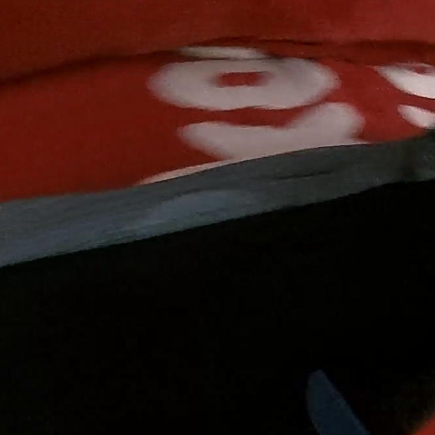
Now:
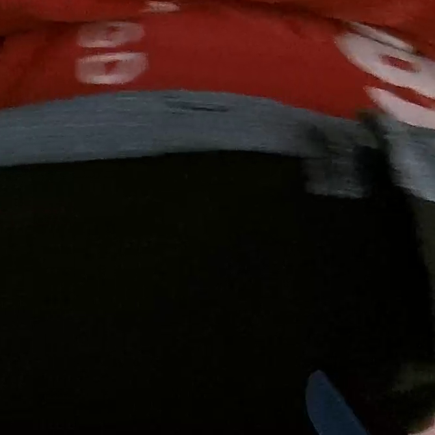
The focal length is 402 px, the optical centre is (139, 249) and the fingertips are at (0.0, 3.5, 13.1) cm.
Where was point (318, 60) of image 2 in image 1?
[123, 112]
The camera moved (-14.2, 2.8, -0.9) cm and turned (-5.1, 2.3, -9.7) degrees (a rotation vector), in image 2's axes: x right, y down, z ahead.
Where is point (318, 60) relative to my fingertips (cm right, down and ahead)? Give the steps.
Same point in image 1: (123, 112)
Lens distortion: too large to triangulate
Depth by eye ~ 25.5 cm
Right of the camera ~ 13.4 cm
Down from the camera ~ -14.2 cm
Offset = (right, down, depth) - fingertips = (13.4, -14.2, 25.5) - (0.0, 3.5, 13.1) = (13.4, -17.7, 12.4) cm
Between the fingers? no
